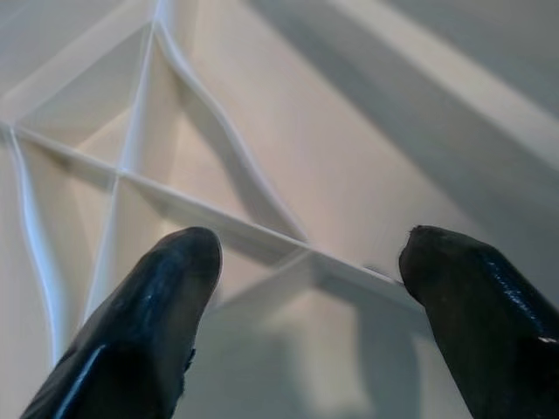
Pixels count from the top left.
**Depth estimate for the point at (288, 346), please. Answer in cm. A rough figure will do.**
About 12 cm.

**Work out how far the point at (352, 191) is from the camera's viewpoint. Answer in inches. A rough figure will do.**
About 5 in.

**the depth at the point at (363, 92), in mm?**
About 149 mm.

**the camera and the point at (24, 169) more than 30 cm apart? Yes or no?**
No.

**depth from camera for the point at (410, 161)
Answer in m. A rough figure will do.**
About 0.13 m.

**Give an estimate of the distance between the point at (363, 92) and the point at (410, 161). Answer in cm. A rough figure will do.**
About 4 cm.

